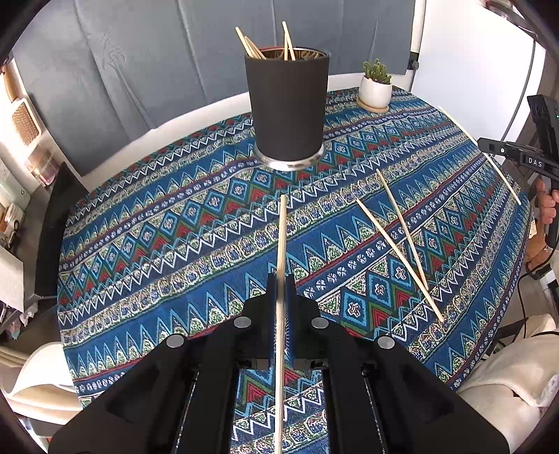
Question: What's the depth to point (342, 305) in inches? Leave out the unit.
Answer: 8.1

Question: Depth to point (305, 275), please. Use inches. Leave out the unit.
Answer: 8.9

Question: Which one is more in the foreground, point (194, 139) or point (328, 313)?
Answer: point (328, 313)

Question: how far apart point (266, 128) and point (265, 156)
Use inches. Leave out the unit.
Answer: 2.0

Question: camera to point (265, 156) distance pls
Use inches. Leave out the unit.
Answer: 12.3

